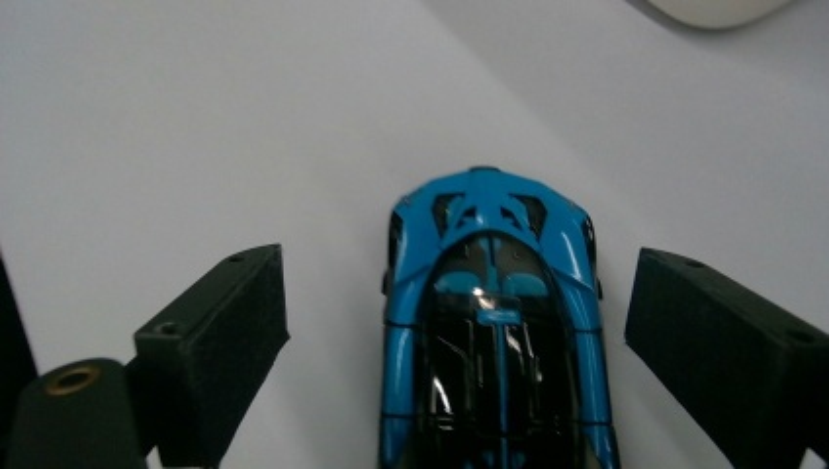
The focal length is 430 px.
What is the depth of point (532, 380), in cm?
11.4
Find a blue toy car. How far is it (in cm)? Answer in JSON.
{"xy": [495, 399], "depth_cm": 11.1}
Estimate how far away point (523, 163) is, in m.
0.176
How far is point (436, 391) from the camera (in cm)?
11.5
